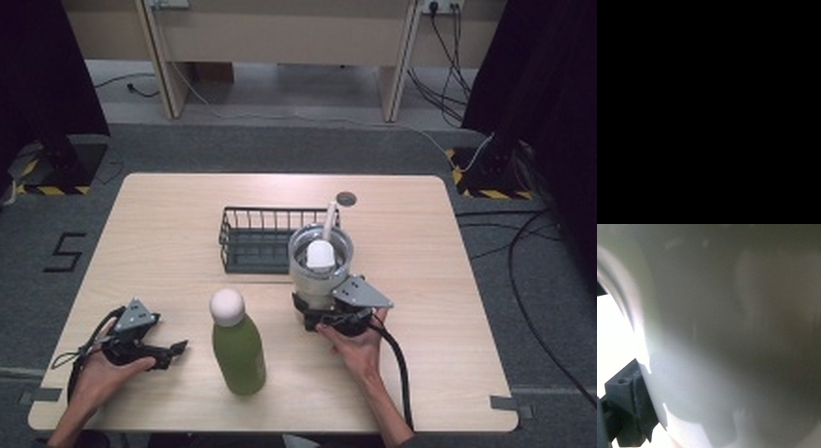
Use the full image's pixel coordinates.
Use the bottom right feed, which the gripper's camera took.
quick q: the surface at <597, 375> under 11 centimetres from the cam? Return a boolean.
False

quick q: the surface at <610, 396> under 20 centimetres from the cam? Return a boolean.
True

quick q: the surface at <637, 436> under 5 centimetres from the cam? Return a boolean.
False

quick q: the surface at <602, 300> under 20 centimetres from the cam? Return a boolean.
False

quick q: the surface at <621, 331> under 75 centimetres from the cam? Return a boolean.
True

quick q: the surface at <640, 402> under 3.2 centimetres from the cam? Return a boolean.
False

